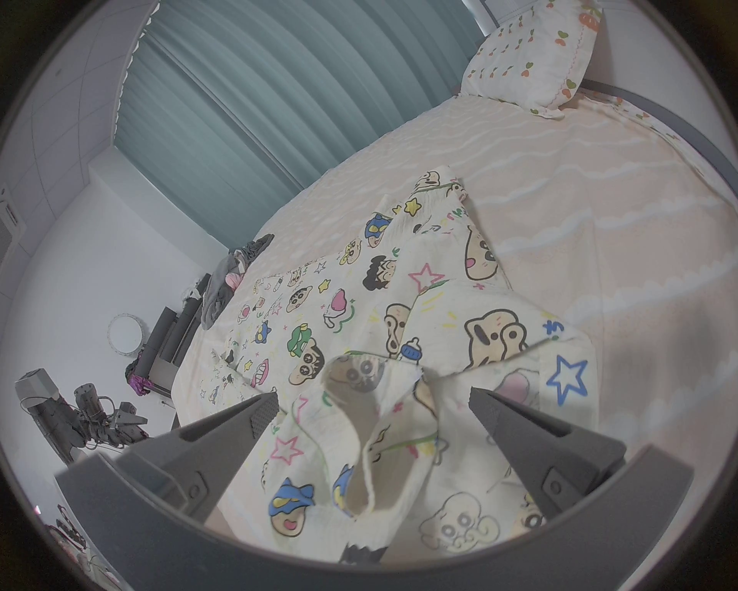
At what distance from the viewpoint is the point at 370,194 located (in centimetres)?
40.8

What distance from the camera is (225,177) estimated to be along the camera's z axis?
1.45 meters

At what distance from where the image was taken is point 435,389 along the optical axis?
120 millimetres

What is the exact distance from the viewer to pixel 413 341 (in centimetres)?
14.2

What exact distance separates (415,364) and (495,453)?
75 millimetres

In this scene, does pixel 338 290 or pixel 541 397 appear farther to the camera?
pixel 338 290

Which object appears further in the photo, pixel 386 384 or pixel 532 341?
pixel 386 384

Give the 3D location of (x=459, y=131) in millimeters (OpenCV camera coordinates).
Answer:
(211, -380, 353)

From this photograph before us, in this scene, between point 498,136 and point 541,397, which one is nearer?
point 541,397

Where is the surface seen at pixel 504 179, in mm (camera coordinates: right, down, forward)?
(166, -142, 193)

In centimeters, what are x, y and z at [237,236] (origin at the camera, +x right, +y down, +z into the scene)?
(-159.5, -72.4, 210.4)

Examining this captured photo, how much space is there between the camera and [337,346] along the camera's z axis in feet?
0.66

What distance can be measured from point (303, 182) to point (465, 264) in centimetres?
174.4

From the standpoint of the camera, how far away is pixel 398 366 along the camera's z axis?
0.14 metres

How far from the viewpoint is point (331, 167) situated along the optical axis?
135.9cm

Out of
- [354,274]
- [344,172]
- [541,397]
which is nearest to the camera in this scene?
[541,397]

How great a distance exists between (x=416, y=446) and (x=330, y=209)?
54.1cm

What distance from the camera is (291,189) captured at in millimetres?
1540

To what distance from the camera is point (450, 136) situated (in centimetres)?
36.1

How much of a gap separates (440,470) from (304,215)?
2.556 feet

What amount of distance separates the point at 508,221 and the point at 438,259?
0.09 metres

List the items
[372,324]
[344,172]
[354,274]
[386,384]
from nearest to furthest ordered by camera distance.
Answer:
[386,384], [372,324], [354,274], [344,172]

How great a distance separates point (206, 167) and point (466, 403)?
238.8 centimetres
